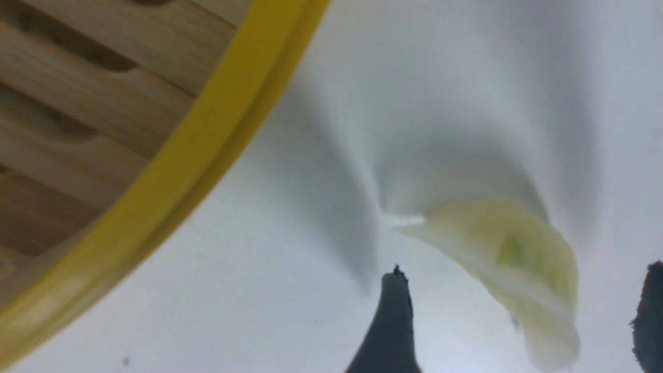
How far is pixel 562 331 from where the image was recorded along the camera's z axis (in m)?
0.142

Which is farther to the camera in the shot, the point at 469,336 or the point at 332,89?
the point at 469,336

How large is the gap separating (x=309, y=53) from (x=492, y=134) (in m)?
0.052

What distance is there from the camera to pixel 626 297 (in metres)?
0.145

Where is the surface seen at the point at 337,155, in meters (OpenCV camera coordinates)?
(-0.001, -0.010, 0.121)

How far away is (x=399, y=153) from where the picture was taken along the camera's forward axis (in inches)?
4.83

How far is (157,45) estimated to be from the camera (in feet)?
0.262

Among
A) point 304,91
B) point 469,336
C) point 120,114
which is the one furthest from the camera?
point 469,336

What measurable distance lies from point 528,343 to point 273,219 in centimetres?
8.7

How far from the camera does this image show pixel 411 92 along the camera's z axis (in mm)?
119

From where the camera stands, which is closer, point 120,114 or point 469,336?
point 120,114

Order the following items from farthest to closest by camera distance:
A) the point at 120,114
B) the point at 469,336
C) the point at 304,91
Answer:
the point at 469,336, the point at 304,91, the point at 120,114

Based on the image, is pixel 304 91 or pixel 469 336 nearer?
pixel 304 91

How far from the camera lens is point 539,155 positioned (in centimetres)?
12.8

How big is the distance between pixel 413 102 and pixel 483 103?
1.9 centimetres

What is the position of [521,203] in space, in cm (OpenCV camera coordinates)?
(5.0, 0.2, 13.1)

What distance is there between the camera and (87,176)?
83 millimetres

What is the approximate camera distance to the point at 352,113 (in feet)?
0.388

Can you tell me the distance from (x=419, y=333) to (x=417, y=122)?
0.206 ft

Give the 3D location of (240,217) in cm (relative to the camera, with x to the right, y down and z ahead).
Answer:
(-2.6, 0.6, 12.2)

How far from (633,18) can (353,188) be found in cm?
8.4

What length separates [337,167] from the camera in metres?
0.122

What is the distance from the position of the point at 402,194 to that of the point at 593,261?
0.063 m
